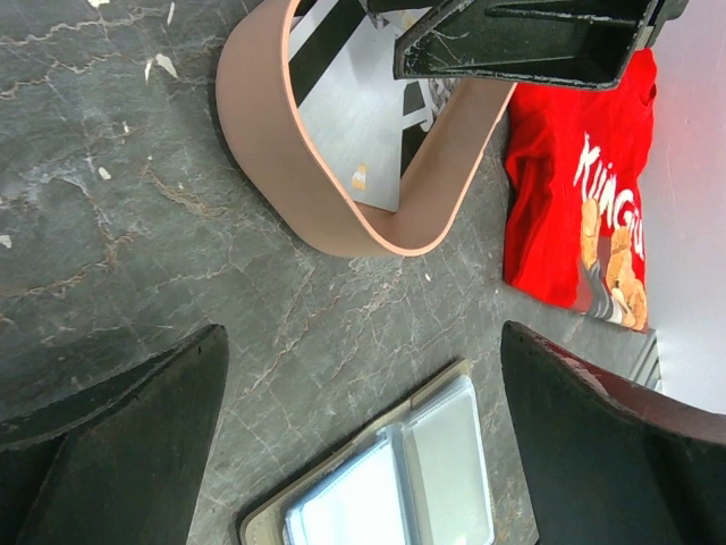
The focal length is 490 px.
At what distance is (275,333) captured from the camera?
7.28 inches

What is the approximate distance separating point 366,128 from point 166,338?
11.5 centimetres

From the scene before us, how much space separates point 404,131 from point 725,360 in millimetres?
635

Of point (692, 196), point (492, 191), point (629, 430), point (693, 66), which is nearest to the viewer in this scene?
point (629, 430)

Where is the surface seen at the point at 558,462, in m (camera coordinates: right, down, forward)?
(0.041, 0.040, 0.103)

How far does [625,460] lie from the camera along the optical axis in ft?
0.249

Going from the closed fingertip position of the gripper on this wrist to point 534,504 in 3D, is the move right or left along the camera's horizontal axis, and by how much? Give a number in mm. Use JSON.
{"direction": "right", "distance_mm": 42}

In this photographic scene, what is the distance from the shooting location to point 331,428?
0.675 ft

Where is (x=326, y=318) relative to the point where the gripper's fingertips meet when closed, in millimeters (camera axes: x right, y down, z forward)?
(-15, 0, 55)

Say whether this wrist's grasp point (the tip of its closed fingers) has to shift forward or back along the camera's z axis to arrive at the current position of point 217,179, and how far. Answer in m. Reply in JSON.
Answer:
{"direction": "forward", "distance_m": 0.019}

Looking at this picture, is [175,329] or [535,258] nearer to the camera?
[175,329]

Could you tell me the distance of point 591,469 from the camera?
0.288 feet

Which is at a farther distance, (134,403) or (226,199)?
(226,199)

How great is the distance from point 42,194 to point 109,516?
0.089 metres

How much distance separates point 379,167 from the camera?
21.2 centimetres

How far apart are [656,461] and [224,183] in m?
0.148

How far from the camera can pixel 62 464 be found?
0.224 ft

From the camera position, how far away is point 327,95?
188 mm

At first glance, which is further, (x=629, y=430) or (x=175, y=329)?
(x=175, y=329)

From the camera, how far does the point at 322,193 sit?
154 mm

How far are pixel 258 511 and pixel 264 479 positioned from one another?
0.011 meters

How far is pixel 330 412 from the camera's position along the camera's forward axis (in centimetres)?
20.5

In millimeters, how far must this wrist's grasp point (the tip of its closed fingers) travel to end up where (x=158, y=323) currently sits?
63

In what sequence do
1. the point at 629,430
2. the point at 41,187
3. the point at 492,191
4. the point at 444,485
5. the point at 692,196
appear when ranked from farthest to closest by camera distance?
the point at 692,196 → the point at 492,191 → the point at 444,485 → the point at 41,187 → the point at 629,430

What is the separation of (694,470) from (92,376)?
14.0 centimetres

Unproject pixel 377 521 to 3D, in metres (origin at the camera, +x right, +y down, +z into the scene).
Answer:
(0.006, 0.105, 0.206)

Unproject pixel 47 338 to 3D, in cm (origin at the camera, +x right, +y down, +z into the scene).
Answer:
(-8.3, 1.7, 12.9)
